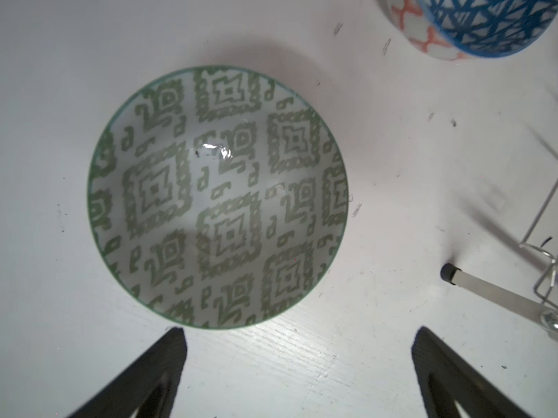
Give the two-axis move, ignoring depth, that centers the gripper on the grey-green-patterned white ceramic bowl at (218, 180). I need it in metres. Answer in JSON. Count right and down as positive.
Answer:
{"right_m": -0.052, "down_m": -0.029}
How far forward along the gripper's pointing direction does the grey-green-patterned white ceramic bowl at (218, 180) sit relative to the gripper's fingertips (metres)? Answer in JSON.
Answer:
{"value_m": 0.089}
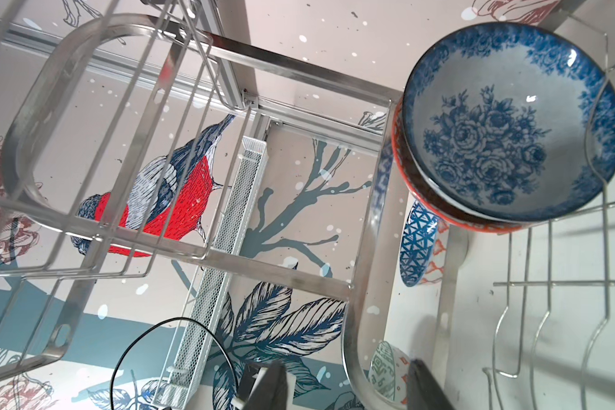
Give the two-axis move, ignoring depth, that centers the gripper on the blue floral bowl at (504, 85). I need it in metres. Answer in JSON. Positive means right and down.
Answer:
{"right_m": 0.112, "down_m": -0.058}
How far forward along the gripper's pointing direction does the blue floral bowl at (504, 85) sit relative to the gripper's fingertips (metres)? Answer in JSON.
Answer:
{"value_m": 0.161}
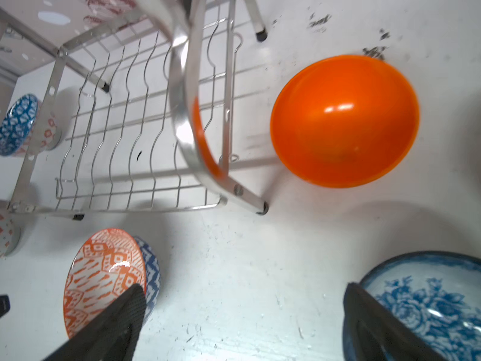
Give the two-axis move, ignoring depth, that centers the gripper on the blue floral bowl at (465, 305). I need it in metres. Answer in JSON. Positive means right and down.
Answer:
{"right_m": 0.160, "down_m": 0.055}
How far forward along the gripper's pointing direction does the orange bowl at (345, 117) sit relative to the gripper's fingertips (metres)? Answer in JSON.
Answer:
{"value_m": 0.141}
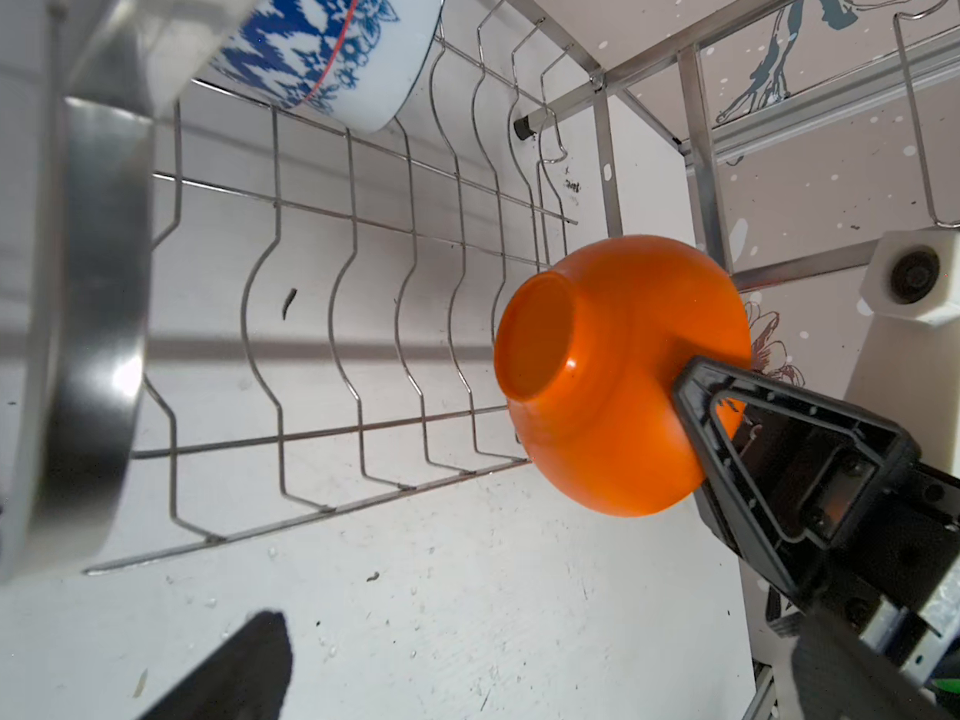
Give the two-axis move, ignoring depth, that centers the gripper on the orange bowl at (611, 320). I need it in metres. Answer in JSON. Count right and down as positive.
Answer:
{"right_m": 0.026, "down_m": -0.014}
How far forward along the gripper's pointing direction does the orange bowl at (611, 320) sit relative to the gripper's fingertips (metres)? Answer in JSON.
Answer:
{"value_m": 0.098}
